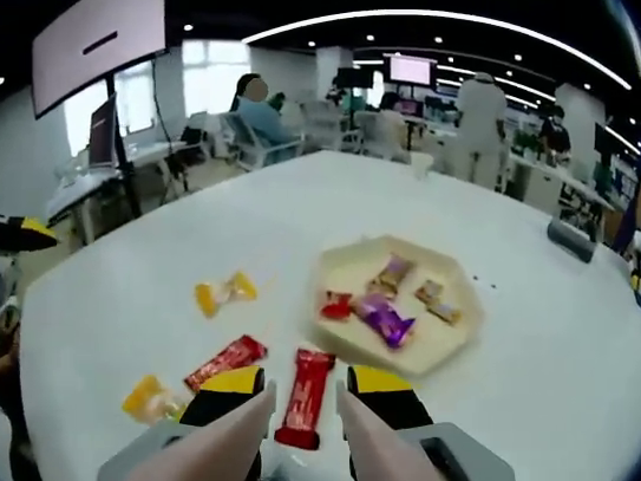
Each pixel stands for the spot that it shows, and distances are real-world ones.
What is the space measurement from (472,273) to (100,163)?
0.994 meters

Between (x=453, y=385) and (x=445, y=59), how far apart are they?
6.644 meters

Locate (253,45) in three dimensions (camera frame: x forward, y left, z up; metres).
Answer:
(4.225, 1.425, 4.426)

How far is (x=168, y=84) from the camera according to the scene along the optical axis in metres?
3.344

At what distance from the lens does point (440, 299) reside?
0.281m

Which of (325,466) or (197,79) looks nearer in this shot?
(325,466)

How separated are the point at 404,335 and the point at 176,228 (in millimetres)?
458

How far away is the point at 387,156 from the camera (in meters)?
2.089

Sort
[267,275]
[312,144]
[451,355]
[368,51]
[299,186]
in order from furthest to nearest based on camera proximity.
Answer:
[368,51] → [312,144] → [299,186] → [267,275] → [451,355]

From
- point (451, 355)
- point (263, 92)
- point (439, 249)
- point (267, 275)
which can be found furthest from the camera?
point (263, 92)

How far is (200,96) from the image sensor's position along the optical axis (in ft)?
12.933

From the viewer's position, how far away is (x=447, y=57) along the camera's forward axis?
162.97 inches

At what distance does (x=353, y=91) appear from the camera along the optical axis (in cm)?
335.0

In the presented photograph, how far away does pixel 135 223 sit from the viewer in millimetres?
479

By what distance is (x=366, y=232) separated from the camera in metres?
0.442

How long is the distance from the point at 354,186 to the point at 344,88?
139.03 inches

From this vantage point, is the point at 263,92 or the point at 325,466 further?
the point at 263,92

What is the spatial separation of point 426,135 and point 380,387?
2629 millimetres

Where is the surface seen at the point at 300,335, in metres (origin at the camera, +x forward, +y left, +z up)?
(0.252, 0.021, -0.100)

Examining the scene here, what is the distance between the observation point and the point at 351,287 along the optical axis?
304 mm

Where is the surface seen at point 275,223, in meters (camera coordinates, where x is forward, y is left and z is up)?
(0.463, 0.084, 0.031)

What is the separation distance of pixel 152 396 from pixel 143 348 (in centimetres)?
8.0

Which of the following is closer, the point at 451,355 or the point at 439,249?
the point at 451,355
